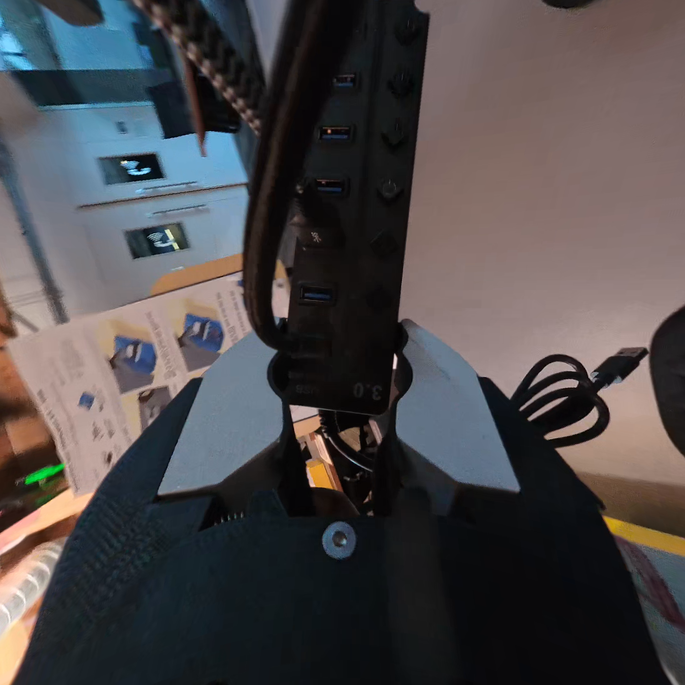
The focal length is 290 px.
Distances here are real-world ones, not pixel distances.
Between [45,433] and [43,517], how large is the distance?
5.020 ft

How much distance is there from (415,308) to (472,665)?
0.413m

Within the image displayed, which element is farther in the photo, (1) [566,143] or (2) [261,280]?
(1) [566,143]

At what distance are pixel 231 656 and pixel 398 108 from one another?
15.1 centimetres

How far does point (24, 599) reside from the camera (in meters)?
1.780

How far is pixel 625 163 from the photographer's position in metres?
0.179

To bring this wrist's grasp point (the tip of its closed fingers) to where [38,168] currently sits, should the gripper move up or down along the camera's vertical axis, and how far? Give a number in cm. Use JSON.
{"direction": "up", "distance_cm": 235.0}

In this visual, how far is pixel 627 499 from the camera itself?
239 millimetres

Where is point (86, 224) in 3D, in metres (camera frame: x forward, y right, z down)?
(4.039, -3.592, -1.662)

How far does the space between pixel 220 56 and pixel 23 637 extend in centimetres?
378.6

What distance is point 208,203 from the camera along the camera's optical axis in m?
4.554

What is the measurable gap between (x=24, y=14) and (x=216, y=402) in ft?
21.482

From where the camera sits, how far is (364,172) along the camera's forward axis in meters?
0.111

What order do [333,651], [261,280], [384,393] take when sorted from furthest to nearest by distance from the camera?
[384,393], [261,280], [333,651]

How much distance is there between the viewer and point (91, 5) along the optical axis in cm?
12.8

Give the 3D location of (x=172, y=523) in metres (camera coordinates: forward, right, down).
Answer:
(0.056, -0.033, 0.035)

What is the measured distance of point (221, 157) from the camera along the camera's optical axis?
15.270 feet

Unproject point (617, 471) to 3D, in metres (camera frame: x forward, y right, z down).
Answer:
(0.240, 0.229, 0.107)

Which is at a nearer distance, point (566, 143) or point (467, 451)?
point (467, 451)

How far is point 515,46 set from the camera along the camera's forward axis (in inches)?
8.43

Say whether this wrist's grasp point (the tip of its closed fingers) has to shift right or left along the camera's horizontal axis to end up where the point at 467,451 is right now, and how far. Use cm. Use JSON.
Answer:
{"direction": "right", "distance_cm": 3.0}

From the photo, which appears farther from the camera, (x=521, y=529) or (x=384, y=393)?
(x=384, y=393)

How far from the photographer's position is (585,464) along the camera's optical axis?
263 millimetres

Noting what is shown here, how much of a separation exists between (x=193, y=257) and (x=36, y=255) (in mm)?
1780

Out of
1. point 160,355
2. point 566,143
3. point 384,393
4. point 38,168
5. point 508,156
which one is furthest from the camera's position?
point 38,168

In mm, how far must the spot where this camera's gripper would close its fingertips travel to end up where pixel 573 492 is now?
105

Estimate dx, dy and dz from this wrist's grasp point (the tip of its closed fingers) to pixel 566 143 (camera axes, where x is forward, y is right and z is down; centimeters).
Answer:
(6.0, 15.9, -13.1)
